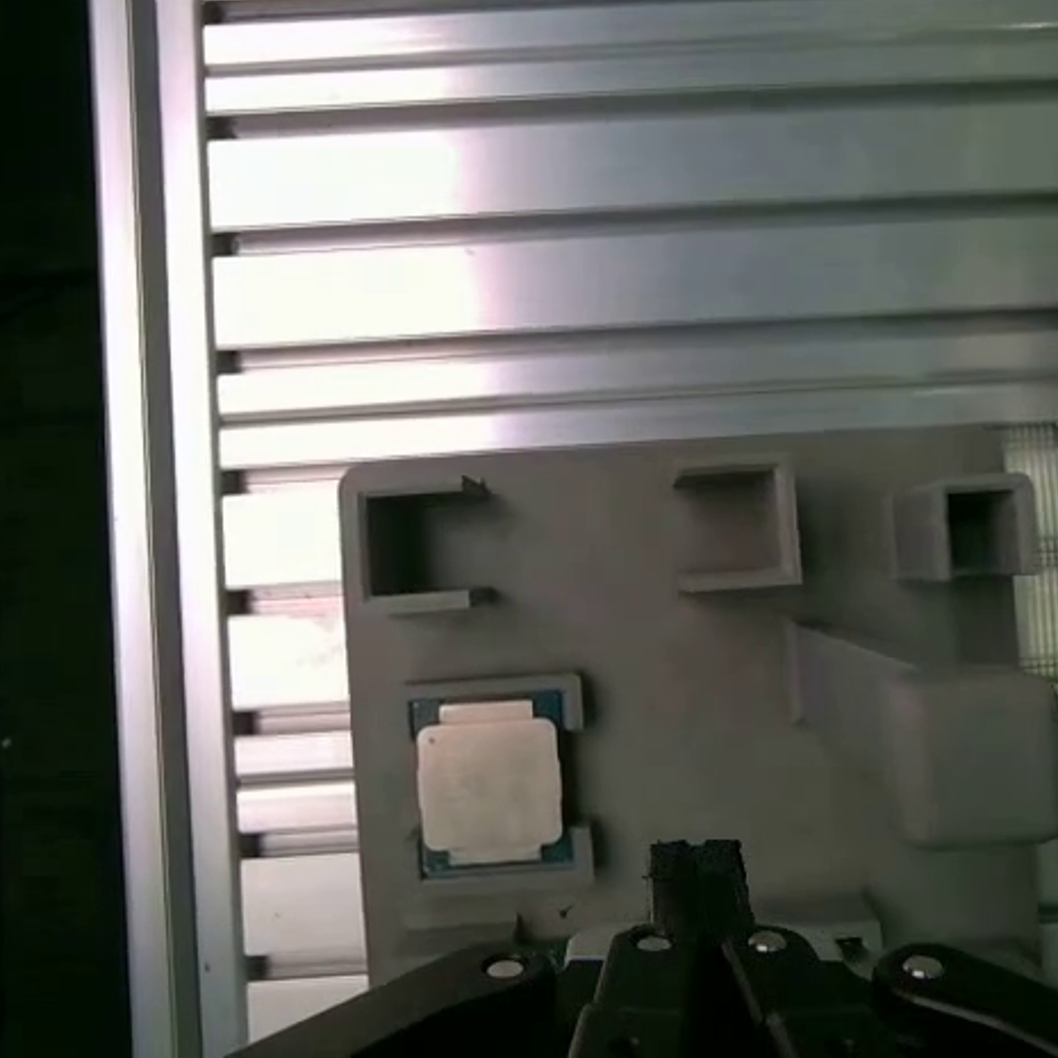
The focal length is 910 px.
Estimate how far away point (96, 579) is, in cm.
111.8
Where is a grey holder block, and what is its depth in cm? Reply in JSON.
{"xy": [963, 506], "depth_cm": 27.7}
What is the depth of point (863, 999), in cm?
9.9
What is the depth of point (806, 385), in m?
0.303
